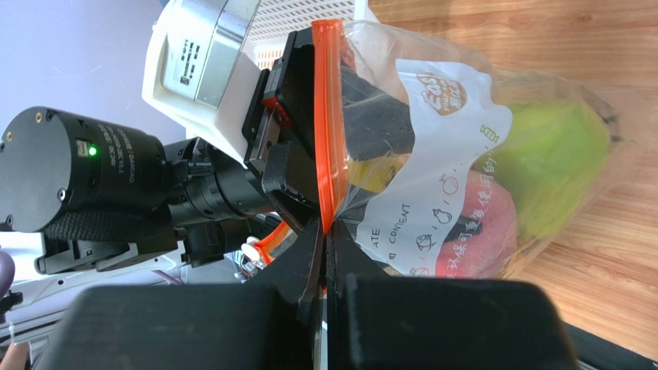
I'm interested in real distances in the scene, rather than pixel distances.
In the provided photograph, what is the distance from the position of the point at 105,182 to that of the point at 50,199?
0.069 feet

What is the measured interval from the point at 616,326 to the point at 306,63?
0.33 m

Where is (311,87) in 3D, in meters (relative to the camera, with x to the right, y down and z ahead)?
(-0.007, -0.055, 0.187)

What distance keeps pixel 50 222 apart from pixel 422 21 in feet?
1.24

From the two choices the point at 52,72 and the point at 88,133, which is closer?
the point at 88,133

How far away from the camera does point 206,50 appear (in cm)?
12.5

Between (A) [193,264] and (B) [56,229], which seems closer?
(B) [56,229]

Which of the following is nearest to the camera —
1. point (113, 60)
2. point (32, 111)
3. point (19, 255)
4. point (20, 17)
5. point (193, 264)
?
point (32, 111)

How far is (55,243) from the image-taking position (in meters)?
0.23

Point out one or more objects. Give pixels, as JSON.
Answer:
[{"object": "white label", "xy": [432, 154]}, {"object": "zip strip", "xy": [326, 139]}]

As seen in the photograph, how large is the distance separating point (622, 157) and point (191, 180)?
31.5 centimetres

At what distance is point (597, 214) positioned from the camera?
277 millimetres

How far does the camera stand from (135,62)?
0.70 m

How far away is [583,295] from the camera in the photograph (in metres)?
0.29

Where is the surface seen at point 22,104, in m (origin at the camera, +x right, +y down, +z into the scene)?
(-0.562, -0.149, 0.612)

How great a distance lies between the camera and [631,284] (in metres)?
0.27

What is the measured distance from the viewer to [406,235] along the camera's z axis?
157 mm

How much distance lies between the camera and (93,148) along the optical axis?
145 millimetres
